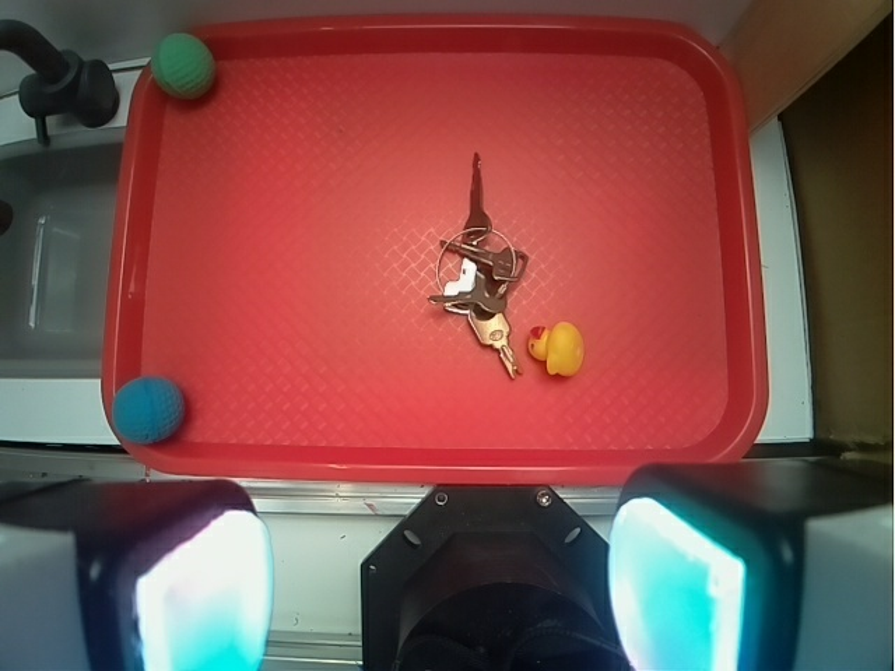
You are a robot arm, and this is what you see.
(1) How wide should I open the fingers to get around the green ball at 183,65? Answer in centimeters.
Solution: Best guess: 5.1 cm.
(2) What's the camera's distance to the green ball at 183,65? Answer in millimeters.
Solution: Its depth is about 320 mm.
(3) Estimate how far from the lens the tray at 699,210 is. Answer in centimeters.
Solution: It's roughly 31.5 cm from the lens.
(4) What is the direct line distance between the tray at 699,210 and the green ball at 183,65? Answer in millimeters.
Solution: Approximately 386 mm.
